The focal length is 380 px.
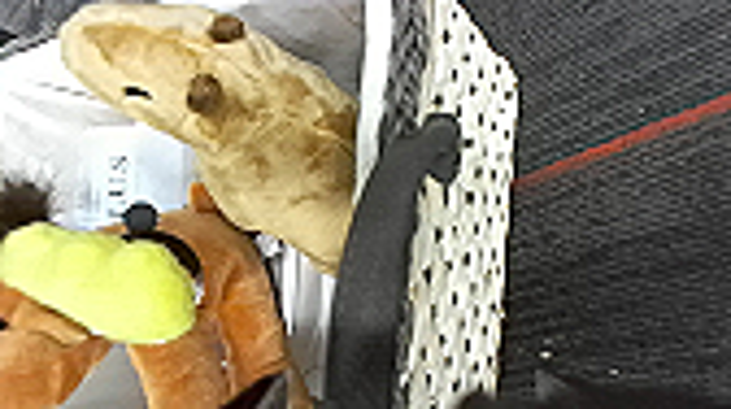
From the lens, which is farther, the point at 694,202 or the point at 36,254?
the point at 694,202

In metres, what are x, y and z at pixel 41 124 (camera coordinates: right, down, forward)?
(-0.288, -0.077, 0.347)

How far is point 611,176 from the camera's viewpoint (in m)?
0.233

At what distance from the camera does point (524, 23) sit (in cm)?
26.3

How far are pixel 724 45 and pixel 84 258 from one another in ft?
1.048

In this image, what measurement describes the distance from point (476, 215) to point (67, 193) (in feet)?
1.232

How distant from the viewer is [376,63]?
0.130 m

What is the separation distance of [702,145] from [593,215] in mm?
65

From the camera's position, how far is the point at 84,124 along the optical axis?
1.205ft

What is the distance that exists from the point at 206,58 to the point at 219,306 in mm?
130

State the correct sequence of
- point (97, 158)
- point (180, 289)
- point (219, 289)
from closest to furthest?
point (180, 289)
point (219, 289)
point (97, 158)

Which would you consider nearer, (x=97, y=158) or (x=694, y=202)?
(x=694, y=202)

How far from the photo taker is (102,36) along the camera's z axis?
0.428ft

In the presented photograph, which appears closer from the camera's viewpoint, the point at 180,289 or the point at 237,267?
the point at 180,289

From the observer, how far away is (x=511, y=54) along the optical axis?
26.7 cm

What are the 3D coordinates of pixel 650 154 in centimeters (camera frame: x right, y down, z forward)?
(17.5, -3.2, 22.3)

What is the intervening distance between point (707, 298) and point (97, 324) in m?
0.290

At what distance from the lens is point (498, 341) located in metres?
0.255

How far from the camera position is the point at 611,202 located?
233 millimetres

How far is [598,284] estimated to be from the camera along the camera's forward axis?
0.236 m

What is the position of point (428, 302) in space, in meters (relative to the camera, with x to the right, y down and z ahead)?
(0.030, 0.039, 0.155)

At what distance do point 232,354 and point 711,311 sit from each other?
0.870 feet

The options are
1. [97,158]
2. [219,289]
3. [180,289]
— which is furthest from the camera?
[97,158]
